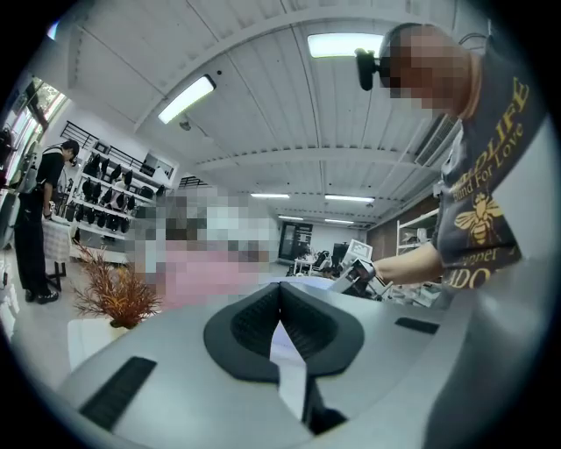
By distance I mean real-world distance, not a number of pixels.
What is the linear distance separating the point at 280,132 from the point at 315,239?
167.57 inches

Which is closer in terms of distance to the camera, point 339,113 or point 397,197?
point 339,113

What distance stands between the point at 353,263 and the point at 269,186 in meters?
3.963

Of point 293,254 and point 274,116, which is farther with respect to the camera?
point 293,254

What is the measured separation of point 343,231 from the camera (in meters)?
5.045

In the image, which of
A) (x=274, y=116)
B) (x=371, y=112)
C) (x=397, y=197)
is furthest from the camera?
(x=397, y=197)

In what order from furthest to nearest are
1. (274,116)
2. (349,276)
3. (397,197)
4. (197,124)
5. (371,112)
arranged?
(397,197) → (197,124) → (274,116) → (371,112) → (349,276)

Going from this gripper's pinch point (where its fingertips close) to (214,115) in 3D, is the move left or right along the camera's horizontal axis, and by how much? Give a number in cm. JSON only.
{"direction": "left", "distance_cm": 102.4}

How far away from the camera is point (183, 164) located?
113.03 inches

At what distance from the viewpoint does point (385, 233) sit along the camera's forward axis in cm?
395.1

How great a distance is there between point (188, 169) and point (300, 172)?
9.678ft

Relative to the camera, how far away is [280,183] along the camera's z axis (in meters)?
3.744

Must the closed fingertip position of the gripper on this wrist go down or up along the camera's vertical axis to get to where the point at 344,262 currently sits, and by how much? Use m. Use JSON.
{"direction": "down", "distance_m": 0.063}

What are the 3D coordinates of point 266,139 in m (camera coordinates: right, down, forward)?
(-0.229, -1.450, 2.130)

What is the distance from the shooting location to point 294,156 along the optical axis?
2246 mm

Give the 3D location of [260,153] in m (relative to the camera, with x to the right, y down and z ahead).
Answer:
(-0.367, -1.382, 2.487)

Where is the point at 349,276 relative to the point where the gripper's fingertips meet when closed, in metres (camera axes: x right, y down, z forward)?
(0.162, 0.081, 0.174)

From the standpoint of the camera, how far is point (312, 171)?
2852 mm

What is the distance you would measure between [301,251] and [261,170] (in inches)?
136.74

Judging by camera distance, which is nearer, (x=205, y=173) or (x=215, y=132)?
(x=215, y=132)

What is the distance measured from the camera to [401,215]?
314.3 cm

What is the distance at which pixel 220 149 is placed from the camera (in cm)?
250.7

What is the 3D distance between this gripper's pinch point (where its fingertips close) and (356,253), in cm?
28.9

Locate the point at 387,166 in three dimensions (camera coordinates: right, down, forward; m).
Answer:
(2.088, -1.066, 2.026)

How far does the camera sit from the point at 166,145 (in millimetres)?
2335

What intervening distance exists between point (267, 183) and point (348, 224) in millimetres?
3585

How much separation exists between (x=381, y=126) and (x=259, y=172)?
9.014ft
